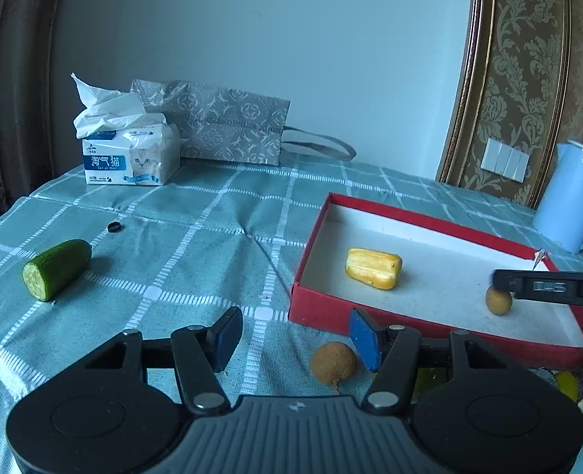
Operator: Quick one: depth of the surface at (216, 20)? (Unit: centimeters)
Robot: 61.1cm
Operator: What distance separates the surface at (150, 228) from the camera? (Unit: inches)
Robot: 11.2in
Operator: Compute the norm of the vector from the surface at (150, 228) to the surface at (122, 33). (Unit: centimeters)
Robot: 75.7cm
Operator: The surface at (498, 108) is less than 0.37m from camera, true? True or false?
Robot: false
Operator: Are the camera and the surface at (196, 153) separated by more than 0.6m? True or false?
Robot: false
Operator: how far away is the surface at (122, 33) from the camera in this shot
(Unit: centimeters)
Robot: 61.1cm
